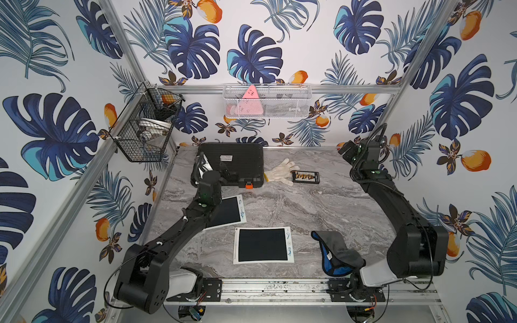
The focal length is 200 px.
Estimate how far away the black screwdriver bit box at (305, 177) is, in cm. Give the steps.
Real size ≈ 15.2 cm
Endpoints: (291, 176), (319, 178)
Size in pixels = sqrt((319 - 291)^2 + (178 - 176)^2) = 28 px
Depth = focal length * real size / size in pixels = 200 * 15.2 / 28 = 108.6 cm
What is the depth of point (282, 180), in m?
1.081
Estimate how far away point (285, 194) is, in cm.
103.5
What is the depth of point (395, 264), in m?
0.475
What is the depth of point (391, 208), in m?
0.519
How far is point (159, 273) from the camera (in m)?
0.412
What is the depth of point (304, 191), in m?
1.047
